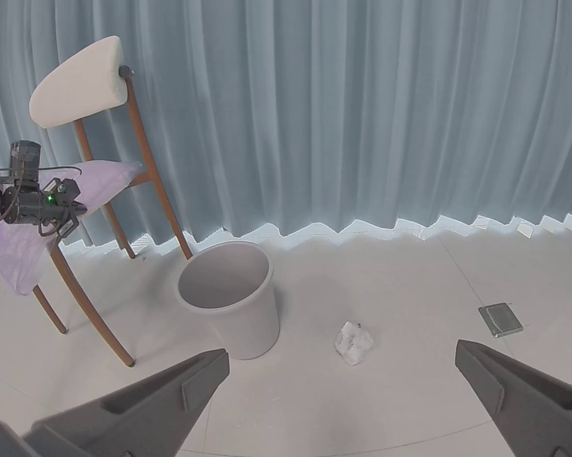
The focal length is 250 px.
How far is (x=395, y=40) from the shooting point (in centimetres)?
57.5

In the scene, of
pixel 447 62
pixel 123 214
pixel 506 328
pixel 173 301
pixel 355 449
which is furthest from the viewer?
pixel 123 214

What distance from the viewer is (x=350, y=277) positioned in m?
0.778

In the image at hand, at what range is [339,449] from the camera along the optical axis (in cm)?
38.6

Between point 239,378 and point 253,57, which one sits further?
point 253,57

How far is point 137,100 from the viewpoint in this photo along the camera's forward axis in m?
0.742

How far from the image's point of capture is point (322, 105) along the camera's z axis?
2.446 feet

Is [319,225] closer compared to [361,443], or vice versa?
[361,443]

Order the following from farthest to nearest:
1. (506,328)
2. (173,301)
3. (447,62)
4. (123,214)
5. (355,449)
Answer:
1. (123,214)
2. (173,301)
3. (447,62)
4. (506,328)
5. (355,449)

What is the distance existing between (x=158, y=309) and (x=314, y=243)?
589 mm

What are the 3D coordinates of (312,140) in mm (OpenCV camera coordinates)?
(82, -293, 816)

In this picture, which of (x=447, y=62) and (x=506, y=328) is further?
(x=447, y=62)

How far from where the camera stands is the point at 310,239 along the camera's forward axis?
97.9cm

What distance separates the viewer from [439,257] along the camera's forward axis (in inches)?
30.87

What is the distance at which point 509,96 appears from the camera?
22.11 inches

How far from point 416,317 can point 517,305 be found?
333mm

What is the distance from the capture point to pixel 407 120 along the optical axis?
690 millimetres

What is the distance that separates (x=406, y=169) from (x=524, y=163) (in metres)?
0.479

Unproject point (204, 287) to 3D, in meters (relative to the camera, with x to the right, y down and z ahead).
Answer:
(-0.214, 0.150, 0.651)

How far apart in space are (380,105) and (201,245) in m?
0.847

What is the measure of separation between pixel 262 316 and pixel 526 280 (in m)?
0.852

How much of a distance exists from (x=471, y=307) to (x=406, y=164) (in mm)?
533

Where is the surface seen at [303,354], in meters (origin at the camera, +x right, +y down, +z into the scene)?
(0.033, 0.310, 0.586)
